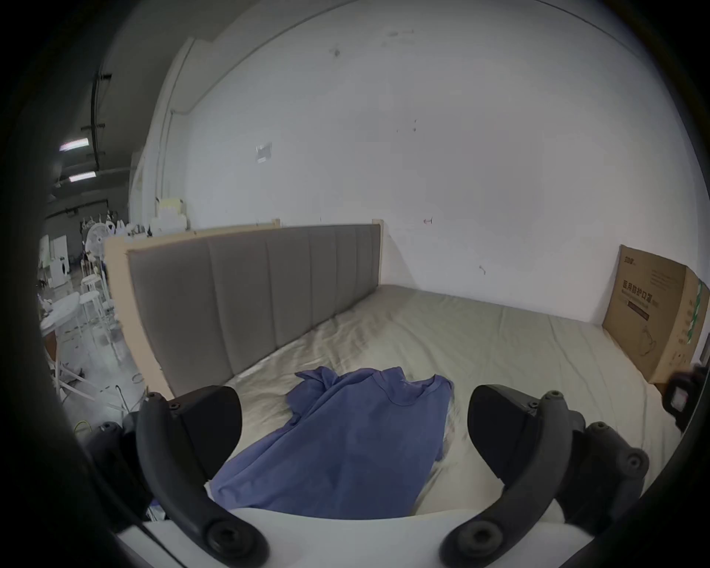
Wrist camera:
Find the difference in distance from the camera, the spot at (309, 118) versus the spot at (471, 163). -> 13.3 inches
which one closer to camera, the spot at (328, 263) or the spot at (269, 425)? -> the spot at (269, 425)
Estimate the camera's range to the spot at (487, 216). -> 36.0 inches
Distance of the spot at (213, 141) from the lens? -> 68.9 inches
